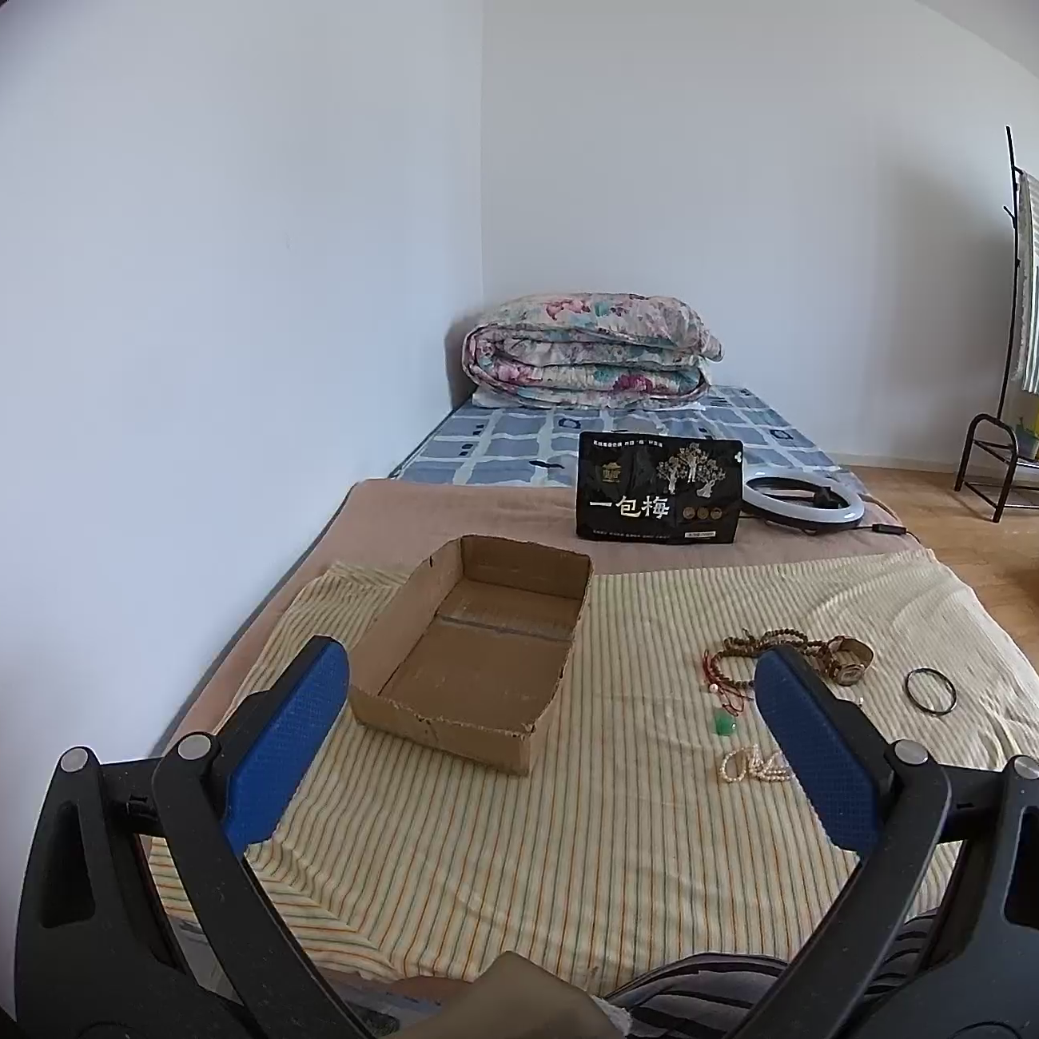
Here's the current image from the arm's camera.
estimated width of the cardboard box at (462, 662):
18.7 cm
